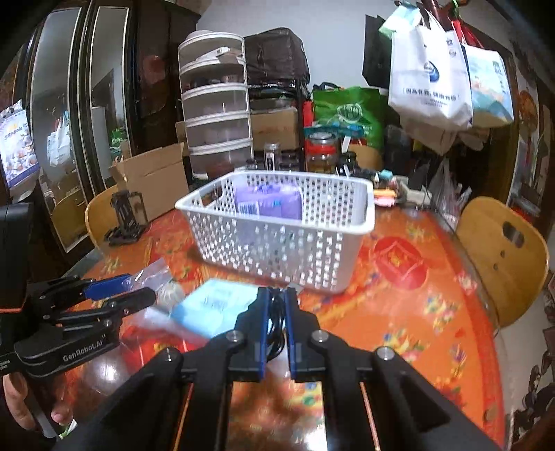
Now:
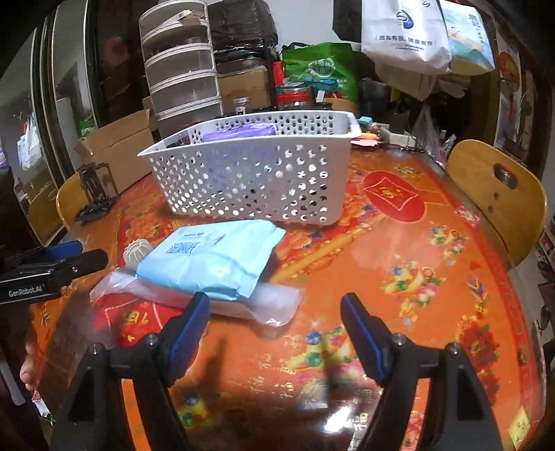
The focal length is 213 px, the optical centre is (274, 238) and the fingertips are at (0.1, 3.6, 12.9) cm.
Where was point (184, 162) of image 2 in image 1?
[219, 223]
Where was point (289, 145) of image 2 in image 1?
[312, 230]
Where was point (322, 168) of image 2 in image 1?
[337, 251]
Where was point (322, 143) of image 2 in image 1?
[339, 233]
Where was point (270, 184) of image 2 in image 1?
[292, 256]
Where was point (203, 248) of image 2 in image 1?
[233, 309]
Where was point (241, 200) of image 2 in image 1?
[266, 263]
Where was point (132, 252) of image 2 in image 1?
[167, 294]
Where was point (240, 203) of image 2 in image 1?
[264, 262]
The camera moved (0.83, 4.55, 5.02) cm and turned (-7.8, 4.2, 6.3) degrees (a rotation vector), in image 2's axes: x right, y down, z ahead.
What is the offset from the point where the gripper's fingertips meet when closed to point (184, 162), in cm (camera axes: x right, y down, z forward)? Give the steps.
Match in image 1: (219, 223)
Lens distortion: too large to triangulate
Estimated depth ≈ 23.5 cm
Right of the camera ≈ -11.2 cm
Down from the camera ≈ -9.5 cm
From the fingertips = (right, down, depth) - fingertips = (-11.2, -9.5, 23.5) - (0.1, 3.6, 12.9) = (-11.3, -13.1, 10.6) cm
Is that point where the fingertips would close? no
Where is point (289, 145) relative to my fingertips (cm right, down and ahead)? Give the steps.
Match in image 1: (312, 230)
Lens distortion: too large to triangulate
Estimated depth ≈ 19.2 cm
Right of the camera ≈ 1.4 cm
Down from the camera ≈ -9.0 cm
From the fingertips = (right, down, depth) - fingertips = (1.4, -9.0, 19.2) - (0.1, 3.6, 12.9) = (1.3, -12.6, 6.3) cm
Is that point where the fingertips would close? no
